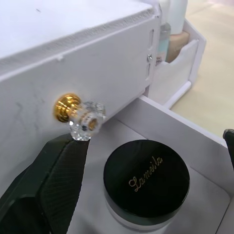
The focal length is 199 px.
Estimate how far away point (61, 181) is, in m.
0.067
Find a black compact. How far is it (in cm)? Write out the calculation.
Position in the image: (146, 182)
Edge pixels: (109, 157), (180, 205)
Size in the image = sqrt((180 - 109)^2 + (205 - 157)^2) = 86 px
Physical size: about 4.6 cm
Distance = focal length * physical size / size in the image = 199 * 4.6 / 86 = 10.6 cm
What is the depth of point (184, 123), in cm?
13.6
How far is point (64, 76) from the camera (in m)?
0.078
